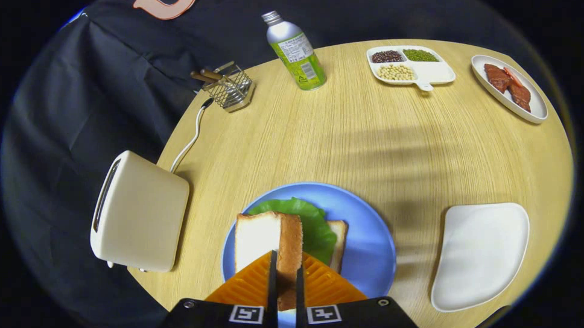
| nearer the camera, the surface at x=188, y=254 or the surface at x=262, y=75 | The surface at x=188, y=254 |
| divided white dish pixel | x=426, y=73 |
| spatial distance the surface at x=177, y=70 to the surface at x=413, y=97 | 1015 mm |
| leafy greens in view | Yes |
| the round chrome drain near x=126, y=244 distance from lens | Not in view |
